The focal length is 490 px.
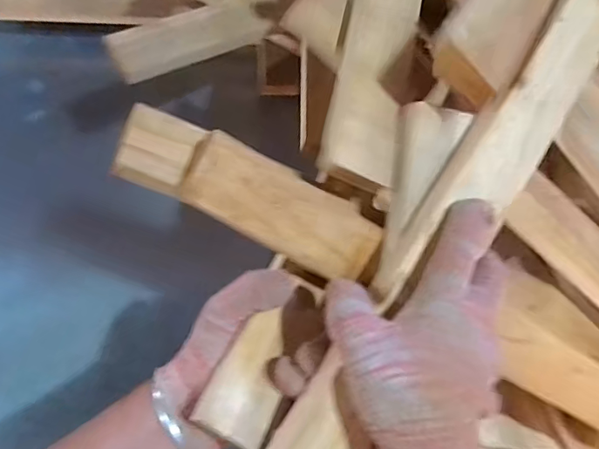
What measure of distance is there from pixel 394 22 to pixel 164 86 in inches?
14.99

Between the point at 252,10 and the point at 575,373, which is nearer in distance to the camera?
the point at 575,373

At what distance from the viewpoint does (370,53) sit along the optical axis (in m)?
0.368

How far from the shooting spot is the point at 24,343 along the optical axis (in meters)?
0.516

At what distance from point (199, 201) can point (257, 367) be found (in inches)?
4.63

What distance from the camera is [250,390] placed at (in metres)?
0.318

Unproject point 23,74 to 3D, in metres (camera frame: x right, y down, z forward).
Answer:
(-0.375, -0.204, 0.616)

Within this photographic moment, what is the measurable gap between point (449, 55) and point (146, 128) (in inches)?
7.99

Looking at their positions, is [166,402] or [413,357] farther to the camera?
[166,402]

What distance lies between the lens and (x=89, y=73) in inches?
24.38

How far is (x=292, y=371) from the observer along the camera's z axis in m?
0.320

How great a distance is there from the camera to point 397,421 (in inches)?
10.76

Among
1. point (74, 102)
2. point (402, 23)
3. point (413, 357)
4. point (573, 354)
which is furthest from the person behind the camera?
point (74, 102)

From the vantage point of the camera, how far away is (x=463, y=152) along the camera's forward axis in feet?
1.156

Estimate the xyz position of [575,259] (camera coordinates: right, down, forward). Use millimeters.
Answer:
(235, 30, 460)

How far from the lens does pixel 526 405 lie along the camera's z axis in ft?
1.822

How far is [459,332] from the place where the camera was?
297mm

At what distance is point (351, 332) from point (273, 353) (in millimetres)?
70

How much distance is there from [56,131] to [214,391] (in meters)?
0.461

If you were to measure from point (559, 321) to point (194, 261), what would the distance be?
0.380 metres

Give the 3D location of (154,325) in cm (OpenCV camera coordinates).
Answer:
(-17.2, 12.0, 55.8)

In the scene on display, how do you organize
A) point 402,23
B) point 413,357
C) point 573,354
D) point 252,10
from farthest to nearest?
point 252,10 > point 573,354 > point 402,23 > point 413,357

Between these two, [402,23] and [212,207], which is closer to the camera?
[212,207]
